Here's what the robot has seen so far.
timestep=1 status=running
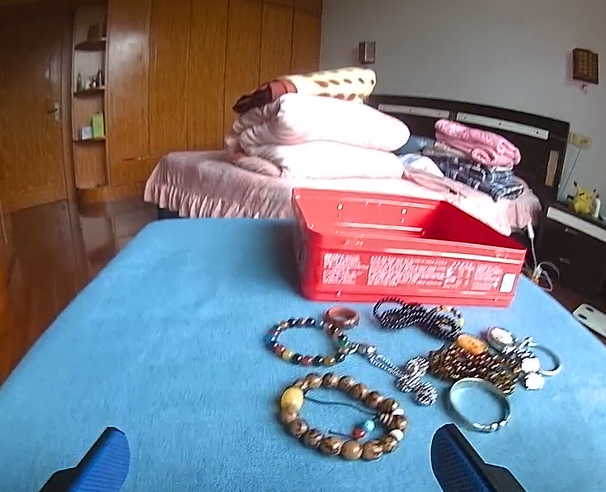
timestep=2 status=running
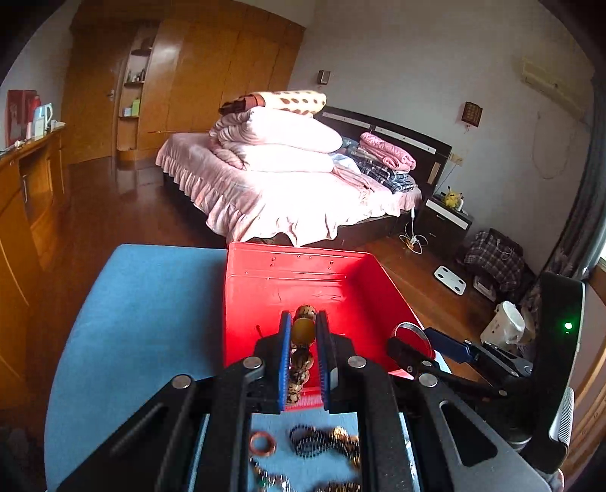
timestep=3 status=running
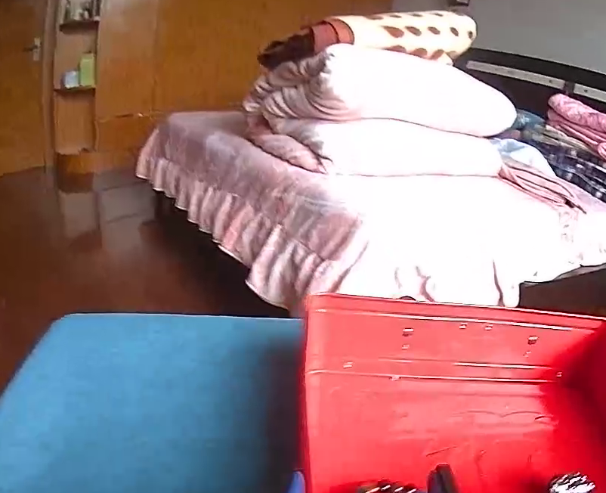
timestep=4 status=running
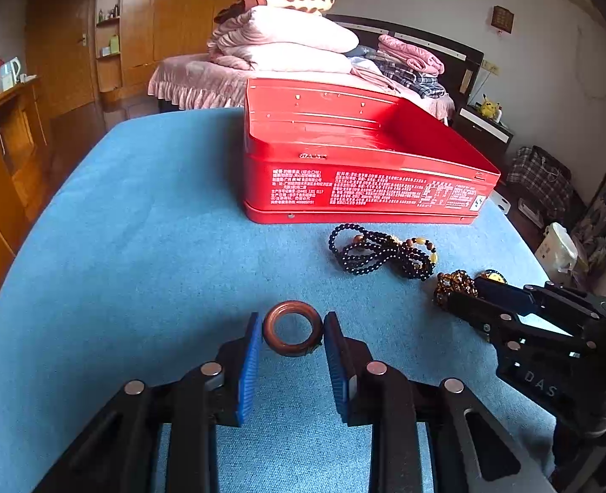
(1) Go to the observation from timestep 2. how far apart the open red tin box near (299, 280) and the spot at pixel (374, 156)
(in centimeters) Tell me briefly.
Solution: Roughly 159 centimeters.
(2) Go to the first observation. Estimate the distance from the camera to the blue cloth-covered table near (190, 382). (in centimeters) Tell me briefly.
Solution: Around 23 centimeters.
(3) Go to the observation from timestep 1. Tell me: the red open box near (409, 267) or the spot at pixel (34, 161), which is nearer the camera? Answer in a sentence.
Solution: The red open box near (409, 267) is closest.
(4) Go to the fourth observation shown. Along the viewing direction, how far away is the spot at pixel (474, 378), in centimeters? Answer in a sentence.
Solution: Its depth is about 13 centimeters.
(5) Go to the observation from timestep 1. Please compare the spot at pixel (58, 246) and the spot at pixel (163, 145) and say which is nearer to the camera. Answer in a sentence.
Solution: It looks like the spot at pixel (58, 246) is nearer.
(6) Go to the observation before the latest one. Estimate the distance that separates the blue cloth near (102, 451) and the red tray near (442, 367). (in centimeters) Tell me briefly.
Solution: Roughly 25 centimeters.
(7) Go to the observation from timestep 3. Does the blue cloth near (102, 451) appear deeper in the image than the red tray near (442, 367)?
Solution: No
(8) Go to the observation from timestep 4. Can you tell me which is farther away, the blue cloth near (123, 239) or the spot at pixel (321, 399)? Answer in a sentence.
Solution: The blue cloth near (123, 239) is more distant.
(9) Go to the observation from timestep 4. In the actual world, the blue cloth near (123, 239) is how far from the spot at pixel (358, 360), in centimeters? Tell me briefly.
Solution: roughly 18 centimeters
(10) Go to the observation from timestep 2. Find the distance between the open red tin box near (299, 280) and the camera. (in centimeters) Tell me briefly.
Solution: About 40 centimeters.
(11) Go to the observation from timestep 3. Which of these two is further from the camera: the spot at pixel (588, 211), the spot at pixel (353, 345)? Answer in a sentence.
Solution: The spot at pixel (588, 211) is further away.
